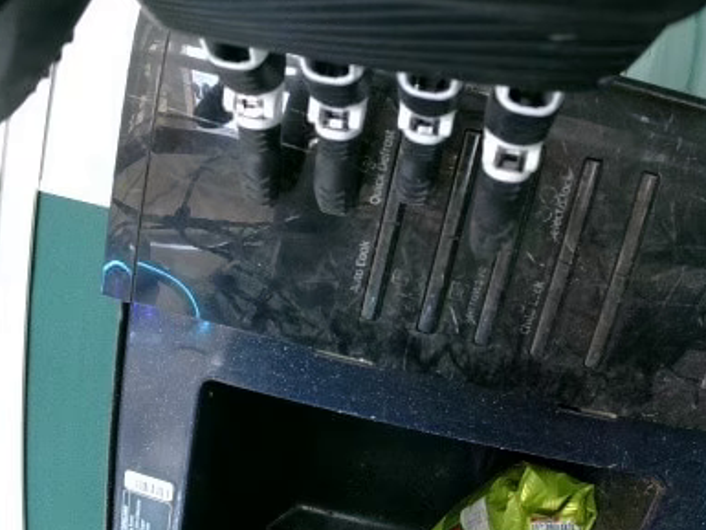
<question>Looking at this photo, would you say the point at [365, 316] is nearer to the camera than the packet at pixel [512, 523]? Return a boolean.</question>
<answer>True</answer>
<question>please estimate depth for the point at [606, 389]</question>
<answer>19.0 cm.</answer>
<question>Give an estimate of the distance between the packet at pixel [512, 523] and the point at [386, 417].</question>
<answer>10.8 cm.</answer>
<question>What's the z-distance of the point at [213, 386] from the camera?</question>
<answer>23.9 cm.</answer>
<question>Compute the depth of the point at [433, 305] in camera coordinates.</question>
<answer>19.1 cm.</answer>
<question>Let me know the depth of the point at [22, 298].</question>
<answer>62.3 cm.</answer>
